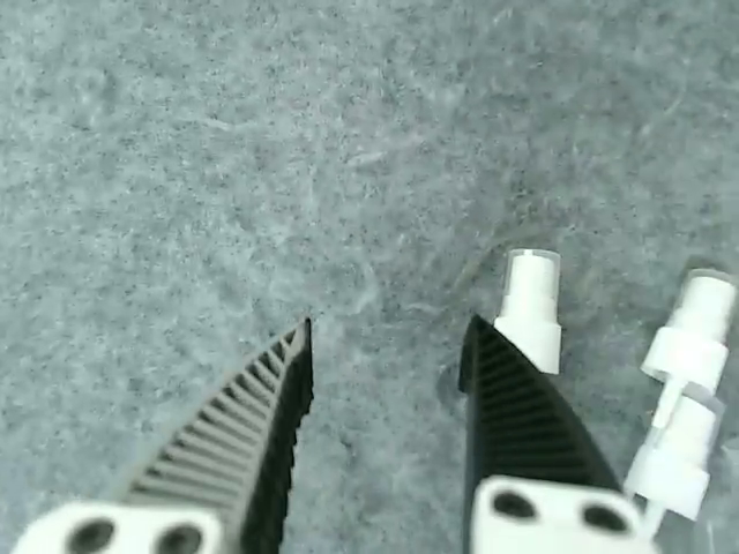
Give me the depth of the spot at (x=476, y=191). Measure in millimetres. 193 mm
Give me the depth of the spot at (x=531, y=450). Measure in millimetres. 89 mm
Give me the depth of the spot at (x=96, y=77). Measure in millimetres. 196 mm
Give me the depth of the spot at (x=180, y=246). Measure in millimetres. 188 mm
Give me the depth of the spot at (x=628, y=199). Measure in millimetres. 195 mm
Give me the depth of the spot at (x=617, y=451). Measure in millimetres. 186 mm
Measure the spot at (x=180, y=246) to the spot at (x=96, y=77), straight line. Measure in millimetres. 73 mm
The spot at (x=97, y=432) is how far from the camera, in millimetres? 181 mm
